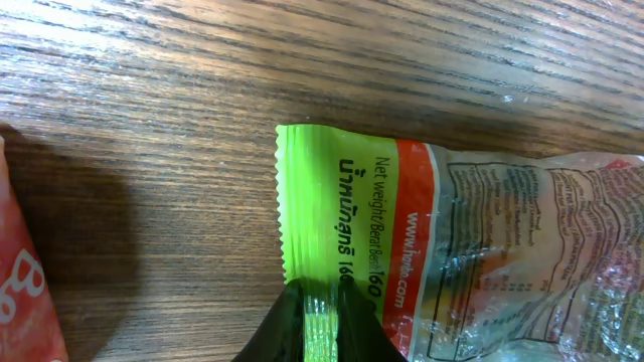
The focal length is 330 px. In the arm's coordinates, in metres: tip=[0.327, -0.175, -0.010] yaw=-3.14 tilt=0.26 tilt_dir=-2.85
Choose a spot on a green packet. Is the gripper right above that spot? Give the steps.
Green packet: pixel (484, 240)
Where the gripper would land: (319, 297)
Error right in the picture ≈ 0.041 m
Error up in the picture ≈ 0.021 m
Picture right, in the arm's axes = (cos(yaw), sin(yaw)) = (cos(-3.14), sin(-3.14)) = (-1.000, -0.002)
Picture up, in the arm's axes = (-sin(yaw), cos(yaw)) = (0.002, -1.000)
Move = error right · picture right + error up · picture up = 0.041 · (-1.000, -0.002) + 0.021 · (0.002, -1.000) = (-0.041, -0.021) m
Goal = tip + move = (0.327, -0.175) + (-0.041, -0.021) = (0.286, -0.196) m
Distance to move = √((-0.041)² + (-0.021)²) = 0.046 m
Lined up (within 0.02 m)? 0.046 ≥ 0.02, so no
